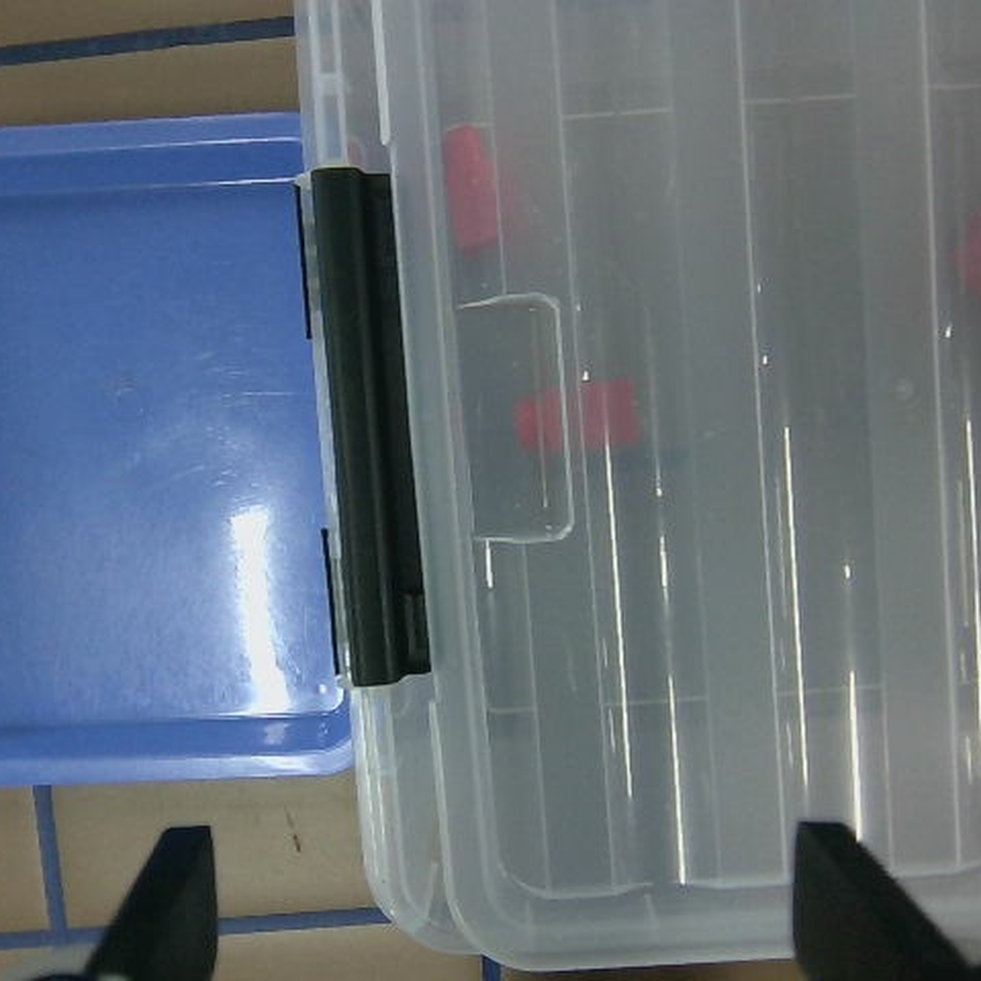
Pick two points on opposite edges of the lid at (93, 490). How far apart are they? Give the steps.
Actual size ≈ 33.5 cm
Opposite edges: (63, 127), (118, 779)
Apparent size = sqrt((118 - 63)^2 + (779 - 127)^2) = 654 px
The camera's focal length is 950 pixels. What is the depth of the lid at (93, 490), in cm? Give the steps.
Distance from the camera = focal length * actual size / apparent size = 950 * 33.5 / 654 = 48.7 cm
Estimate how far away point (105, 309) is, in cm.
50.1
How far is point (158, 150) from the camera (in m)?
0.474
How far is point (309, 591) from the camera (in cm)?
50.7
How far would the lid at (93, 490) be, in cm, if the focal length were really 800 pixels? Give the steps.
Distance from the camera = focal length * actual size / apparent size = 800 * 33.5 / 654 = 41.0 cm
